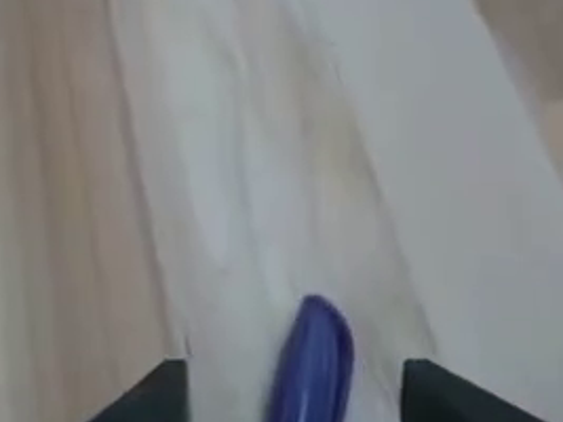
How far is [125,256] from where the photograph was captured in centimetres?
14.8

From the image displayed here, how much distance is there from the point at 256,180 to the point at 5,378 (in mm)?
70

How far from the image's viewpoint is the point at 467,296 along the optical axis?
0.15 metres

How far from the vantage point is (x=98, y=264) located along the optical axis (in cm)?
14.6

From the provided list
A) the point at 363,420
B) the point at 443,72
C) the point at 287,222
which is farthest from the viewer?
the point at 443,72

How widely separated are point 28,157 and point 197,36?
0.05 metres

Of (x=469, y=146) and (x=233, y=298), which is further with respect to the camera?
(x=469, y=146)

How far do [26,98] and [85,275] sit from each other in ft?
0.17

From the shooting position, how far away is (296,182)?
6.36 inches

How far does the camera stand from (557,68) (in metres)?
0.19

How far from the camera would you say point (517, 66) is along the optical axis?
18.6 cm

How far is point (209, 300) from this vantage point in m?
0.14

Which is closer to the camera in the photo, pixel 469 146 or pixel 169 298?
pixel 169 298

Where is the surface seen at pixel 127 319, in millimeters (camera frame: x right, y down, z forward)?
(-32, 23, 141)

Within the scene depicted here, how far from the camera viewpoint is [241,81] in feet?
0.57

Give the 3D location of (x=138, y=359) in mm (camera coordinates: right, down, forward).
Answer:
(-29, 30, 137)

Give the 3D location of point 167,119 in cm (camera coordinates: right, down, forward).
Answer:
(-2.8, -2.2, 16.7)

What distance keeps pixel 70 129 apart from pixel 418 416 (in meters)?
0.11

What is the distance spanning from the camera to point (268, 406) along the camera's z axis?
0.440ft

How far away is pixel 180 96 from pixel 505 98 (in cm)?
8.2

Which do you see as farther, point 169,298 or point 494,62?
point 494,62

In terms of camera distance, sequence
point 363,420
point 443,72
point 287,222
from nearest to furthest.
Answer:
point 363,420
point 287,222
point 443,72

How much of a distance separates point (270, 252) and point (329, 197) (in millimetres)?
20
